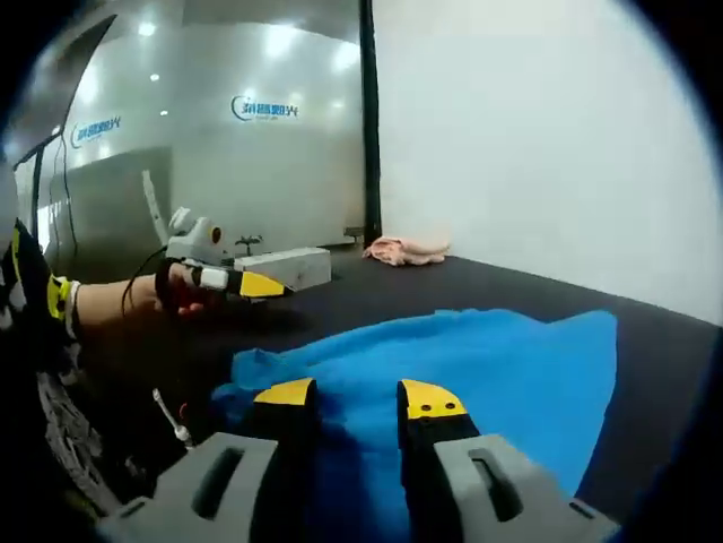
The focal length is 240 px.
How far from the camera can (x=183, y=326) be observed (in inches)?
10.81

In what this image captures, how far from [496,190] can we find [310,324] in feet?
1.87

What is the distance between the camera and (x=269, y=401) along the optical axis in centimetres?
8.1

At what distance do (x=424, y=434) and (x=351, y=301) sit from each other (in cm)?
32.4

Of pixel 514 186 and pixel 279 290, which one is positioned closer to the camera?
pixel 279 290

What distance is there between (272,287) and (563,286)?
56.5 cm

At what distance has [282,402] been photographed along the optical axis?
0.266 ft

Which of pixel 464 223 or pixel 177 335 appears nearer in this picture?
pixel 177 335

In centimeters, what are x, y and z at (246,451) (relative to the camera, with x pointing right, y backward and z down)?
(-3.3, -4.9, 5.2)

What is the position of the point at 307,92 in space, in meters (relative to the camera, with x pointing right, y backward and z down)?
(-0.195, -0.693, -0.667)

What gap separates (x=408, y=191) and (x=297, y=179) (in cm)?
39.2

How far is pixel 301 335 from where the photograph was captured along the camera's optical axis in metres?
0.27

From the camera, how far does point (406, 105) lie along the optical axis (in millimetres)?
717

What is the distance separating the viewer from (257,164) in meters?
0.68

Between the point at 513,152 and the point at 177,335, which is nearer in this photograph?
the point at 177,335

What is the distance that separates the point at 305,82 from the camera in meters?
0.67

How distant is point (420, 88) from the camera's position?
64.0cm

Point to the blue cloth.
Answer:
(475, 362)
